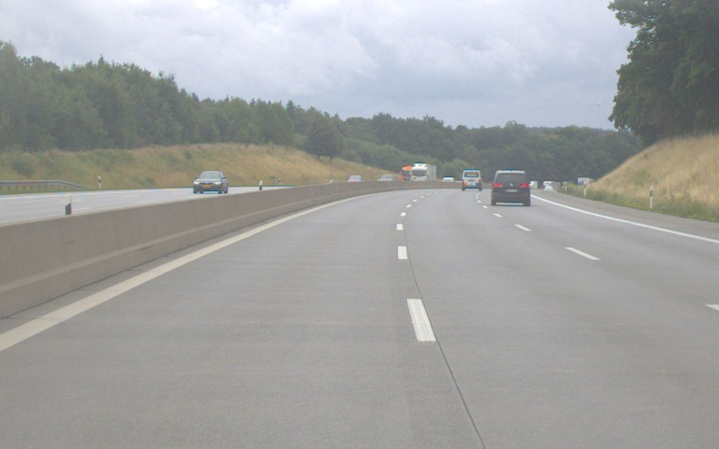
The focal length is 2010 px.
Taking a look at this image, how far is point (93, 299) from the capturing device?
22.8 meters

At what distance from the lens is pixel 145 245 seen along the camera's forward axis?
1224 inches

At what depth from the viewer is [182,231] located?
36319 millimetres

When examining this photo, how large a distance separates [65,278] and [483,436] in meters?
12.2

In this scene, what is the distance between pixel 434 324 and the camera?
64.6ft

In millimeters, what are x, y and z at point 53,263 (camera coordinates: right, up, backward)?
(-3471, -439, -22887)

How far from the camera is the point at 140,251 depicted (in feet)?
99.4

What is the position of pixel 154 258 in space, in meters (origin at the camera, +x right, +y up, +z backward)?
(-3.20, -0.53, -31.49)

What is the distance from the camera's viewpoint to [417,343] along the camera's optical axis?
17736 mm

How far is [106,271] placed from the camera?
87.0ft

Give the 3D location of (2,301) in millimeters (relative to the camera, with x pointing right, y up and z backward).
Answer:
(-3433, -734, -19430)

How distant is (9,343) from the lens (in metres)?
17.4

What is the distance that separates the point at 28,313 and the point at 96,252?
5330 mm

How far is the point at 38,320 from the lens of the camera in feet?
64.8
